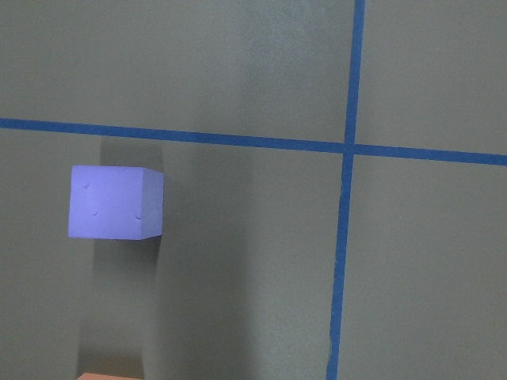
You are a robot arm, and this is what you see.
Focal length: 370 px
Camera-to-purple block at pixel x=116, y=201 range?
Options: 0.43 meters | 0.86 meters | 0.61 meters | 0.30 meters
0.30 meters
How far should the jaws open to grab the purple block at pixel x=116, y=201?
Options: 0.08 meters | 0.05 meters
0.08 meters
